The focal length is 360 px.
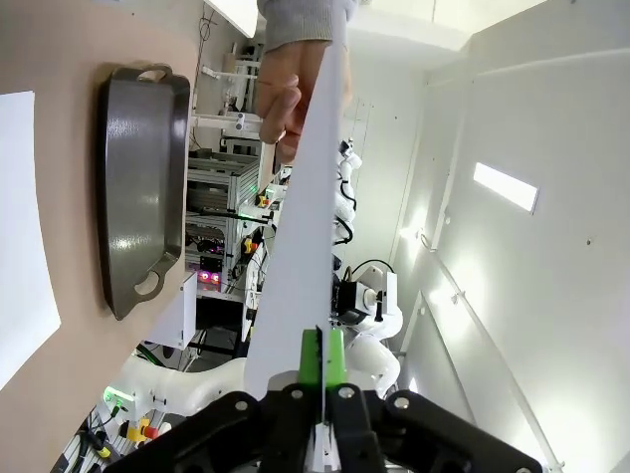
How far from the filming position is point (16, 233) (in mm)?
290

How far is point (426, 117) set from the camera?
496.9cm

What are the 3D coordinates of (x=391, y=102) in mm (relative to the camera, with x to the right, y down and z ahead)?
(1114, -1950, 4898)

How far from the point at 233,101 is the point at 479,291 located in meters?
3.294

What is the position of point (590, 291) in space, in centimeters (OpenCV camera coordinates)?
(159.0, 31.3, 162.1)

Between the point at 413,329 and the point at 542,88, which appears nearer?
the point at 542,88

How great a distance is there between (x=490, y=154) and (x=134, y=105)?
3367 millimetres

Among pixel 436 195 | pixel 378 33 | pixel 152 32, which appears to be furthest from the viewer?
pixel 436 195

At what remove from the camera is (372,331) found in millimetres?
736

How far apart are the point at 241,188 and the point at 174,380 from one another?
1554 mm

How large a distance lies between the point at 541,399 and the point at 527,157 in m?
1.828

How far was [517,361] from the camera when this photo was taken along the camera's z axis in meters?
2.218

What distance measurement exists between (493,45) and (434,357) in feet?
11.369

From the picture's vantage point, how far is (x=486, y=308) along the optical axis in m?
2.855

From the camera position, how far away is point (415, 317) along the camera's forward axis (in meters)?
4.557

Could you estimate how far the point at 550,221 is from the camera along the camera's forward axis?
212.8cm

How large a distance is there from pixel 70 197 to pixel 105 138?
3.53 inches

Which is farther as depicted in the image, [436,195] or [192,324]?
[436,195]

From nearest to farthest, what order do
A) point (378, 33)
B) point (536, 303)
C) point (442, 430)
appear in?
point (442, 430), point (536, 303), point (378, 33)

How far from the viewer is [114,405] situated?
0.711 metres

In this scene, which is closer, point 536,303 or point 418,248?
point 536,303

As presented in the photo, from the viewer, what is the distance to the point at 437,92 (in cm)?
471.5

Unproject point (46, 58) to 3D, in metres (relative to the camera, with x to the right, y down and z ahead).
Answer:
(-0.291, -0.194, 0.275)
